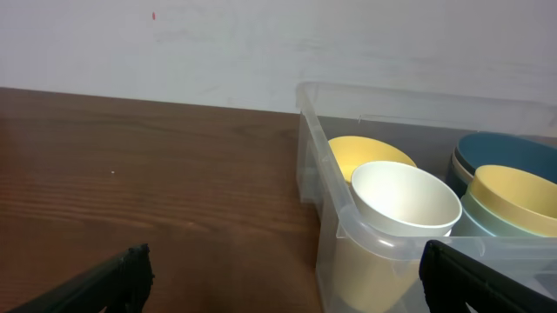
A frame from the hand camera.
the white cup at 405,199 L/R: right
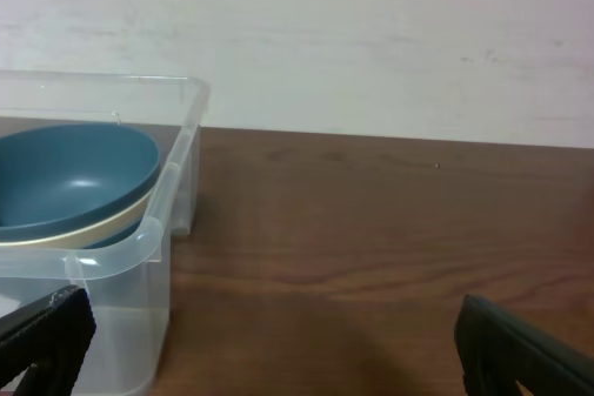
the blue bowl at 42,182 L/R: left
